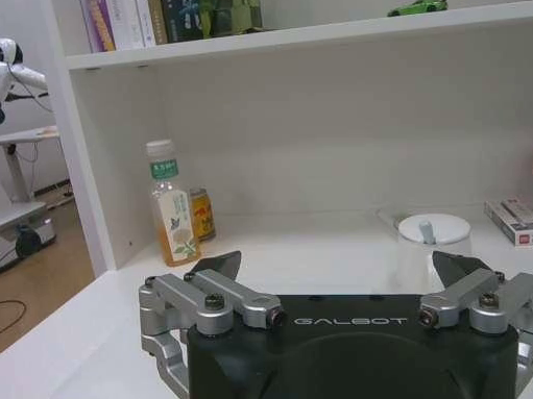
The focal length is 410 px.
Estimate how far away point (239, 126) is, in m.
0.828
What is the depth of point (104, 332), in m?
0.510
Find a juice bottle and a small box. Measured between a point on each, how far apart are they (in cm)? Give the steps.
Juice bottle: at (170, 200), depth ≈ 64.4 cm
Small box: at (519, 224), depth ≈ 63.8 cm
Gap in the image plane ≈ 54.8 cm
Depth gap = 64.4 − 63.8 = 0.6 cm
Total distance = √(gap in the image plane² + depth gap²) = √(54.8² + 0.6²) = 54.8 cm
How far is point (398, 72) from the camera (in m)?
0.753
